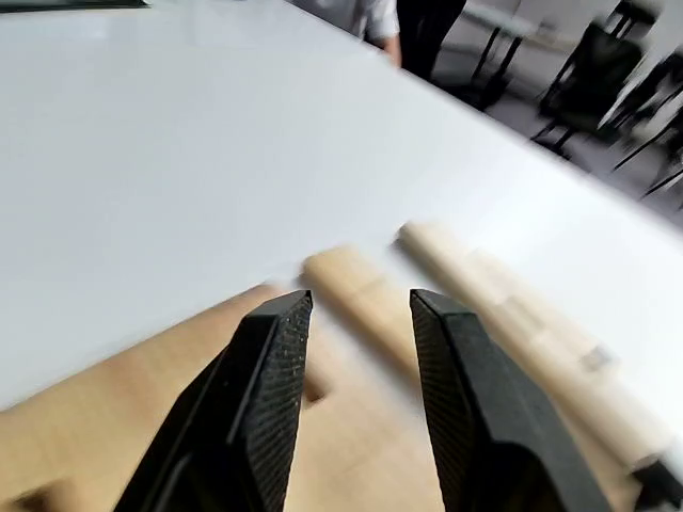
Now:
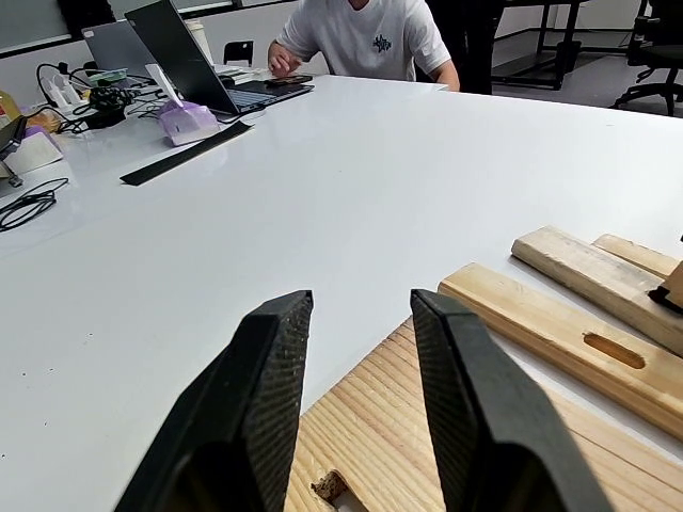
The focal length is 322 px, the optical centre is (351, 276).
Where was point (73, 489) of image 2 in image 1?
out of view
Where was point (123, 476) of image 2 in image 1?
out of view
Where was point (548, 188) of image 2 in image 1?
[444, 191]
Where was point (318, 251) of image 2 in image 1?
[182, 178]
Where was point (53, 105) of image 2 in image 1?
out of view
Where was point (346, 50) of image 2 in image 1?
out of view
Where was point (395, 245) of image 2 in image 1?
[280, 201]
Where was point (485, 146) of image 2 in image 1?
[403, 132]
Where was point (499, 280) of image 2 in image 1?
[373, 265]
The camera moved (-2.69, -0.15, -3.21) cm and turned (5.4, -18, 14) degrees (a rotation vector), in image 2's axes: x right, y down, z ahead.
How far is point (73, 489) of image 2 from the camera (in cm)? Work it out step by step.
Same point in image 1: out of view, so can't triangulate
Depth: about 18.3 cm
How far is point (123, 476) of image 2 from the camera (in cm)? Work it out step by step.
Same point in image 1: out of view, so can't triangulate
Depth: about 18.6 cm
